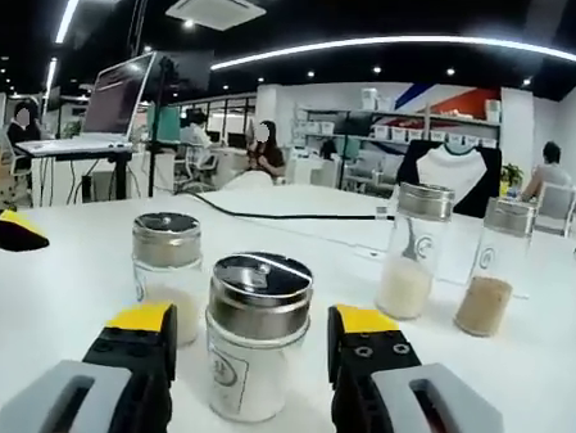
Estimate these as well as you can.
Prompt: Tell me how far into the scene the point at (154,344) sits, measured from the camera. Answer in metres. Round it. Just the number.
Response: 0.07

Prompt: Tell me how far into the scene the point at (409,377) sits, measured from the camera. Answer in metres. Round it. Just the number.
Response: 0.06

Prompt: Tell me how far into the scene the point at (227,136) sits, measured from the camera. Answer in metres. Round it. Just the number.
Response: 5.53

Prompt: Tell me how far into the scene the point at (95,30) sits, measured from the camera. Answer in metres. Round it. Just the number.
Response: 0.51

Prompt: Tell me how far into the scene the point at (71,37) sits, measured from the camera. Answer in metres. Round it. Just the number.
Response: 2.61

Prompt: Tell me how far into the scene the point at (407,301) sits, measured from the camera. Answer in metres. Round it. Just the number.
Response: 0.22

